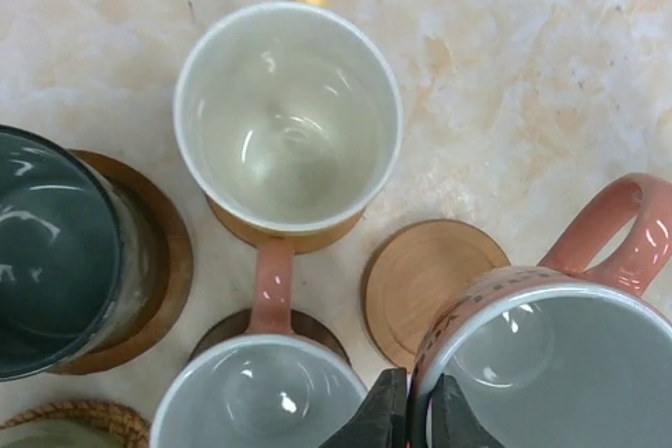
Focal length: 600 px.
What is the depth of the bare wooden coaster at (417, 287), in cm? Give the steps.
Physical size ~ 8.3 cm
Opposite edges: (369, 335), (472, 226)
Size in pixels = sqrt((472 - 369)**2 + (335 - 226)**2) = 150 px
Depth = focal length * physical size / size in pixels = 600 * 8.3 / 150 = 33.2 cm
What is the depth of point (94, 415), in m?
0.30
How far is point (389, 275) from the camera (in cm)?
32.6
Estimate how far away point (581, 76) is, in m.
0.35
